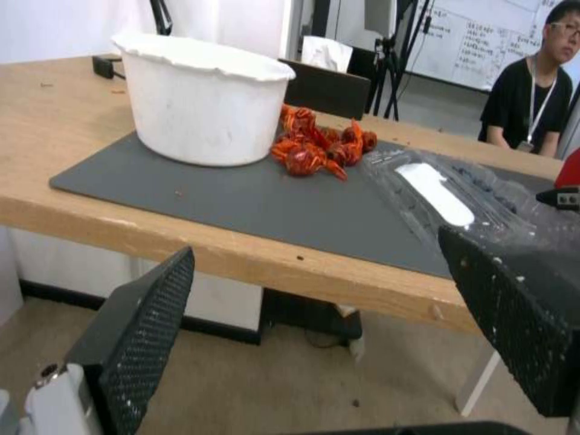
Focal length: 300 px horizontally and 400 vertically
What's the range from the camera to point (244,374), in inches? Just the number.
43.8
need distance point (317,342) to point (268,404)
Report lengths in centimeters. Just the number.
32.2
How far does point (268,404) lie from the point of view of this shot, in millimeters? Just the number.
1044
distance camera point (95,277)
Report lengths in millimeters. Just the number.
1206
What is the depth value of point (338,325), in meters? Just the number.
1.290
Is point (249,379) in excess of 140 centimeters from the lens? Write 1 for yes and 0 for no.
0
